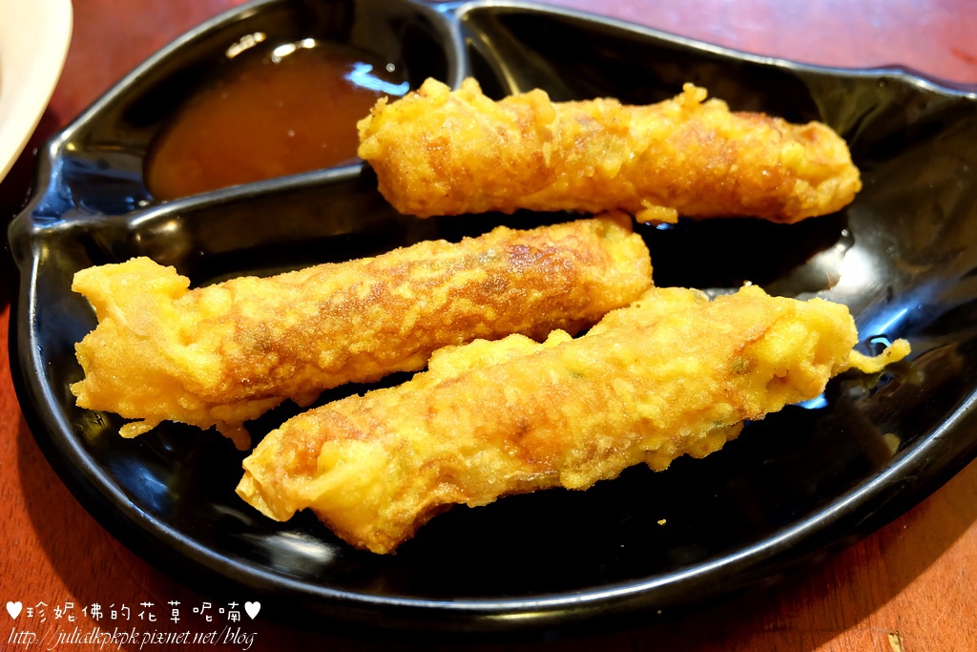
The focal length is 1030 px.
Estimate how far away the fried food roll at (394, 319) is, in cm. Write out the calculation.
Edge pixels: (77, 344), (643, 293)
True size ~ 12.4 cm
Size in pixels = sqrt((643 - 77)**2 + (344 - 293)**2) = 568 px
Depth = focal length * true size / size in pixels = 1030 * 12.4 / 568 = 22.5 cm
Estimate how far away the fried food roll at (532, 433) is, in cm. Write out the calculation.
Edge pixels: (244, 501), (853, 319)
True size ~ 12.6 cm
Size in pixels = sqrt((853 - 244)**2 + (501 - 319)**2) = 636 px
Depth = focal length * true size / size in pixels = 1030 * 12.6 / 636 = 20.4 cm
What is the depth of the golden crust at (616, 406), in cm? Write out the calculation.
Edge pixels: (242, 498), (851, 313)
True size ~ 12.6 cm
Size in pixels = sqrt((851 - 242)**2 + (498 - 313)**2) = 636 px
Depth = focal length * true size / size in pixels = 1030 * 12.6 / 636 = 20.4 cm
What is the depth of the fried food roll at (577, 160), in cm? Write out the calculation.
Edge pixels: (357, 150), (852, 157)
True size ~ 12.4 cm
Size in pixels = sqrt((852 - 357)**2 + (157 - 150)**2) = 495 px
Depth = focal length * true size / size in pixels = 1030 * 12.4 / 495 = 25.8 cm
